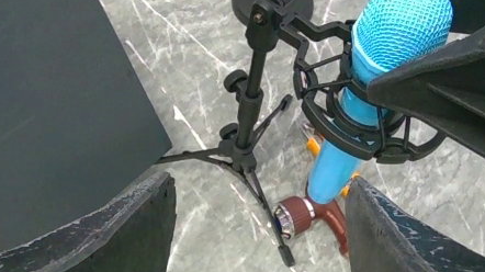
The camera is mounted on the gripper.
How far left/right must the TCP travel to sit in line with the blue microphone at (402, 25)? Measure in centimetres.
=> right by 6.4 cm
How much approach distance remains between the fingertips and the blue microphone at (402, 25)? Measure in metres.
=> around 0.101 m
